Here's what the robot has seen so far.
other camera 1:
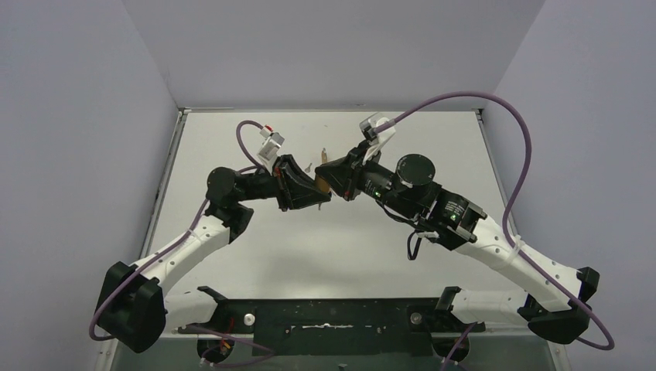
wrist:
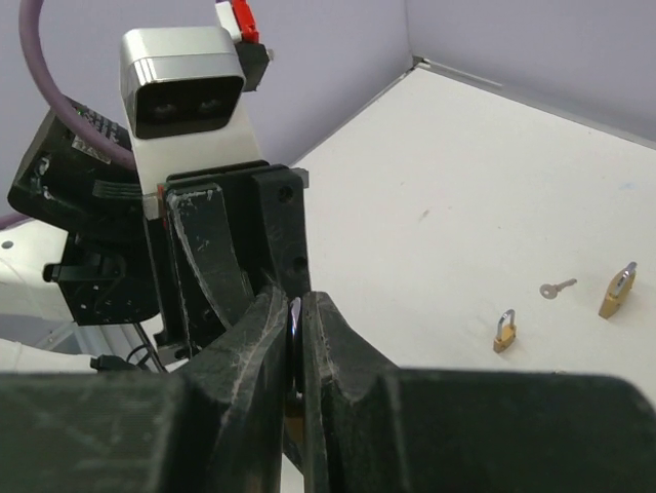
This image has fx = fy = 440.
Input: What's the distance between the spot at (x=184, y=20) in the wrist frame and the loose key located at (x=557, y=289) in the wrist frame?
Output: Approx. 60.1 cm.
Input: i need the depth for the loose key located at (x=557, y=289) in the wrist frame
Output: Approx. 53.9 cm.
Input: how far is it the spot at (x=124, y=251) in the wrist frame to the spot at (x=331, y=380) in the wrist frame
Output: Approx. 23.6 cm.
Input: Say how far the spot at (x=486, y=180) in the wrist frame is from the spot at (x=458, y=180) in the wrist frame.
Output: Approx. 4.0 cm.
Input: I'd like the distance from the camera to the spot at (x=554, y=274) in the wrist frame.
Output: Approx. 55.0 cm.
